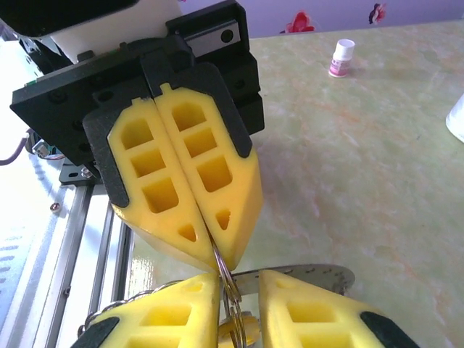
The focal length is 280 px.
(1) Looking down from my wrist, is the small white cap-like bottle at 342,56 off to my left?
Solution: No.
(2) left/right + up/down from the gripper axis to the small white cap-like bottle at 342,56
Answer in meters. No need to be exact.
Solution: Move the gripper 0.16 m to the right and 0.06 m up.
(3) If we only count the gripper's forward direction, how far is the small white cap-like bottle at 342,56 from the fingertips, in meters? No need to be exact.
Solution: 0.39 m ahead.
